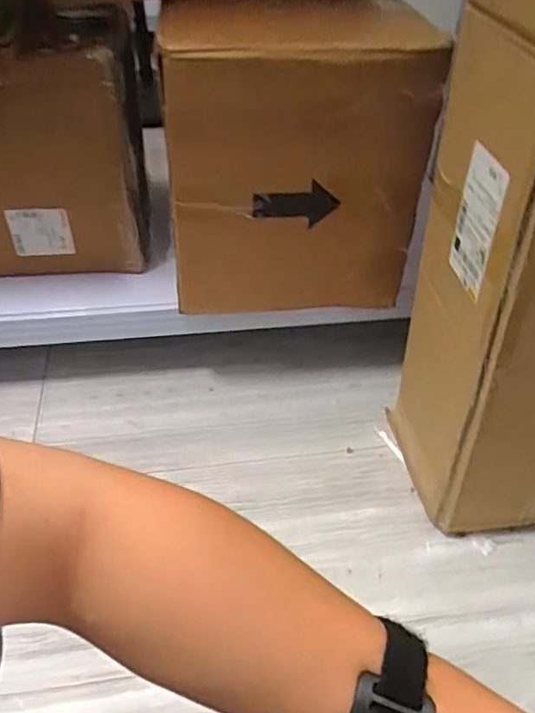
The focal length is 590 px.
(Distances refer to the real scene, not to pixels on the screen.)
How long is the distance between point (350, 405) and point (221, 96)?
462 millimetres

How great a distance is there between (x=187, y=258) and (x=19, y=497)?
542 millimetres

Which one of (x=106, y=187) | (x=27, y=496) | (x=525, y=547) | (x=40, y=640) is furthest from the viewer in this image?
(x=106, y=187)

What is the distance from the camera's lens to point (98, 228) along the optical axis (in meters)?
0.863

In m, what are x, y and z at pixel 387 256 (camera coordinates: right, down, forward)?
(0.158, -0.132, 0.774)

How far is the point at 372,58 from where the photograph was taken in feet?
2.070

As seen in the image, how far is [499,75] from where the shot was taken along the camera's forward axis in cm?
59.3

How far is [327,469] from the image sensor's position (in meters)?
0.799

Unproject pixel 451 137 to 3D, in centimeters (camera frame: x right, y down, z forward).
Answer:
(20.4, -24.2, 64.8)

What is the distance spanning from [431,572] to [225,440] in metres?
0.311

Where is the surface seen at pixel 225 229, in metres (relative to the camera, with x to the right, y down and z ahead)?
(-0.051, -0.155, 0.717)

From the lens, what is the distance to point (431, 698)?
25.3 centimetres

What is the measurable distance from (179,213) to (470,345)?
377 millimetres

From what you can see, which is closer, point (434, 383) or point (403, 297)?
point (434, 383)

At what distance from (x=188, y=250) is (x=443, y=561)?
0.488 metres

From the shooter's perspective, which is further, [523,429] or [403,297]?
[403,297]

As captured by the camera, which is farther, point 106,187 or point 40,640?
point 106,187

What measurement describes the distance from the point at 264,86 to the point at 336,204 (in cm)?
15.9

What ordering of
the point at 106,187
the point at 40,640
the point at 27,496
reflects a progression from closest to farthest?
the point at 27,496 → the point at 40,640 → the point at 106,187

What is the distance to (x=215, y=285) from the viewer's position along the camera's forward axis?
78.3cm

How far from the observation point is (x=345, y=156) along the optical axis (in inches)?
26.87

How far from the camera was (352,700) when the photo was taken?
24.9 centimetres

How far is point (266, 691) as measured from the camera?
248 mm
